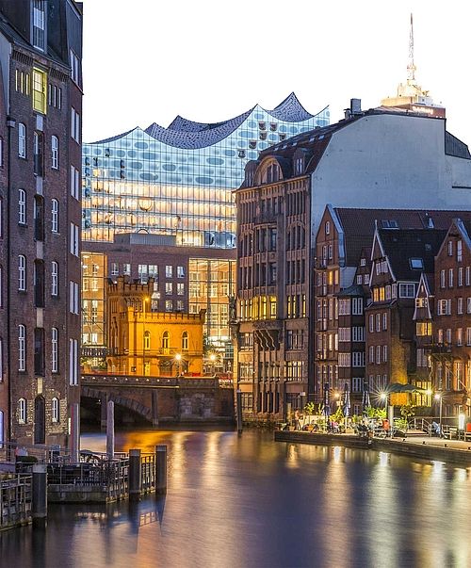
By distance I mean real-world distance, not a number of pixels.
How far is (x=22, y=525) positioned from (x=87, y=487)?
312 inches

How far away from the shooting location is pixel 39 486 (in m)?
68.1

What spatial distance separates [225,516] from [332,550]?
1189 cm

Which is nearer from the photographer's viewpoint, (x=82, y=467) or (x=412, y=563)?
(x=412, y=563)

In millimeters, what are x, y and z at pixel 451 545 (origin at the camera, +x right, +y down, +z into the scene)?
(8512, 10311, 68125)

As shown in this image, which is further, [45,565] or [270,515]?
[270,515]

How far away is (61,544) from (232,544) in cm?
700

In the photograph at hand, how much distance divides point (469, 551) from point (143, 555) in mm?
12589

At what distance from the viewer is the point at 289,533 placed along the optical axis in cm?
7169

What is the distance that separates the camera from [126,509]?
74.7 meters

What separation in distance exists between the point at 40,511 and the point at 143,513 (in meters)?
7.12

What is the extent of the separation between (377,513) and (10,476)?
18025 mm

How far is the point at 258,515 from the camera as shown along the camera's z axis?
78625mm

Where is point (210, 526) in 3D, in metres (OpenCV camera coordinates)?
(-1.06, 10.29, 73.56)

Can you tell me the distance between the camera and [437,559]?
211 ft

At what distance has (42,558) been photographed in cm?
6191

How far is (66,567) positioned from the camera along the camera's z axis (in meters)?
61.0

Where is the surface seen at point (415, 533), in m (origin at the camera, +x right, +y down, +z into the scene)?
(7.51, 10.39, 72.00)

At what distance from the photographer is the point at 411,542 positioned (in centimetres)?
6912

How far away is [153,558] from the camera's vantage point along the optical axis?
63.4m
